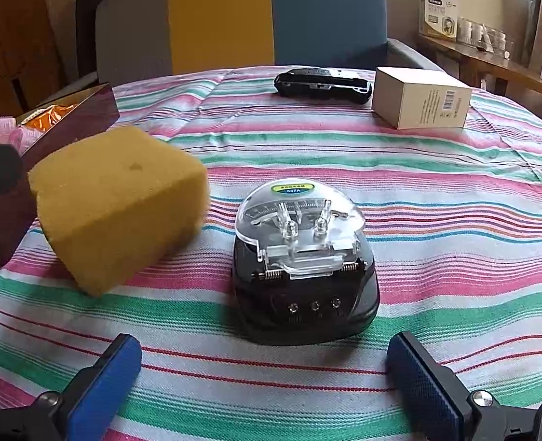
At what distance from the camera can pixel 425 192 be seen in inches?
6.94

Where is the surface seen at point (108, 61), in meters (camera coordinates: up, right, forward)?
(0.654, -0.636, 0.933)

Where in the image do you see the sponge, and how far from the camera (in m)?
(120, 204), 0.109 m

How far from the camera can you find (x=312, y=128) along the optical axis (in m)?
0.255

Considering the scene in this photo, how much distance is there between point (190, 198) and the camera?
0.436ft

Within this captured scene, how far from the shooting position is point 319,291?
10.1cm

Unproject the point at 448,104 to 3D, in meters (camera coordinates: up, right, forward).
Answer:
(0.117, 0.172, 0.235)

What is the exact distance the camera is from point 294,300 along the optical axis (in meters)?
0.100

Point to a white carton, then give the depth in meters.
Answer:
(421, 105), 0.235 meters

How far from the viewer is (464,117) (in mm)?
251

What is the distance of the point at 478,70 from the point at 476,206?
0.714 meters

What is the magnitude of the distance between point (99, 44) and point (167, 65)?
0.359 metres

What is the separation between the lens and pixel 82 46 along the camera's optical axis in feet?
3.110

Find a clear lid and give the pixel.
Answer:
(305,266)

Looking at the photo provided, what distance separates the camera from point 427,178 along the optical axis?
189 millimetres

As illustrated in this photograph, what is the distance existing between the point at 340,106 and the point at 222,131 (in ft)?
0.422

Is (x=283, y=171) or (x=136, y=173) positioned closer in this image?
(x=136, y=173)

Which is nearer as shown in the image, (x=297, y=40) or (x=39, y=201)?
(x=39, y=201)

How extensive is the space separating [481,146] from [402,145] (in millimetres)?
97

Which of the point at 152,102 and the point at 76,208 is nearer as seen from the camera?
the point at 76,208
